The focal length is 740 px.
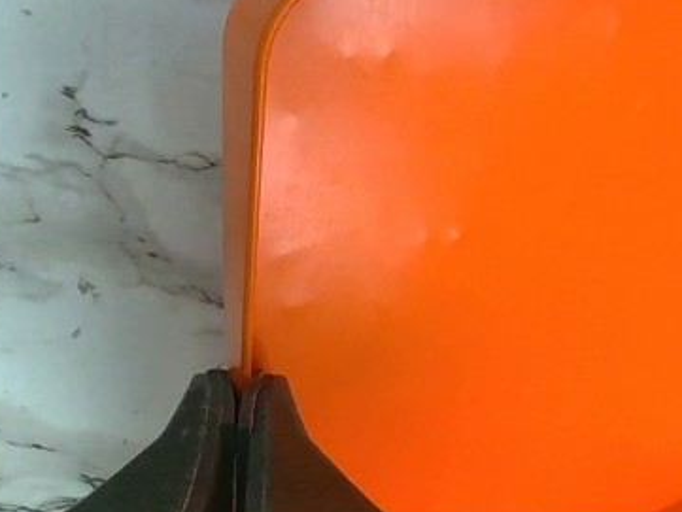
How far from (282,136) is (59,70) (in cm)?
6.6

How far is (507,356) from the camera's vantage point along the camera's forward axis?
0.698ft

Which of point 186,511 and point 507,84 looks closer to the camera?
point 186,511

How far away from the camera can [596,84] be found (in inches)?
7.19

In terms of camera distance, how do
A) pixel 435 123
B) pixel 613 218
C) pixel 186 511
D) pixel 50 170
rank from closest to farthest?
1. pixel 186 511
2. pixel 435 123
3. pixel 50 170
4. pixel 613 218

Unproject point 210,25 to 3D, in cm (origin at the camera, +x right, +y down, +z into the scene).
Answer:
(-3.3, -5.8, 18.9)

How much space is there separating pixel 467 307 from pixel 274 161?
0.231 feet

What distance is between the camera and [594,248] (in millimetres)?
210

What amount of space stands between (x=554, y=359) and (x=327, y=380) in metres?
0.076

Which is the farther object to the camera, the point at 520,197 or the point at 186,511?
the point at 520,197

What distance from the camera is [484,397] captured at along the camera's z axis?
216 mm

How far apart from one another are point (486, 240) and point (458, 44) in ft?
0.170

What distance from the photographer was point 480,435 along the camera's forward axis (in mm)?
222

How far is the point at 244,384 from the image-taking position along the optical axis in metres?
0.134

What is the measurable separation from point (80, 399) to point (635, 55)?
0.576 ft

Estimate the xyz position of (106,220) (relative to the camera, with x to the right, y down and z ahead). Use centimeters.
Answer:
(-6.4, -1.0, 19.7)

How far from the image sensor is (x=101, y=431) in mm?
220

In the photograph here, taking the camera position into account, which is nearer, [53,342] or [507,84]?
[507,84]

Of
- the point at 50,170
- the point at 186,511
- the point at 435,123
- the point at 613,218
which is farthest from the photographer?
the point at 613,218

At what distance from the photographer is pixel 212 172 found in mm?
203

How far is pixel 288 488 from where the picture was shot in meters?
0.084

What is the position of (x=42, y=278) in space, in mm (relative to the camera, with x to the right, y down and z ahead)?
(-82, 6, 197)

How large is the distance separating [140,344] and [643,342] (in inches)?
6.16
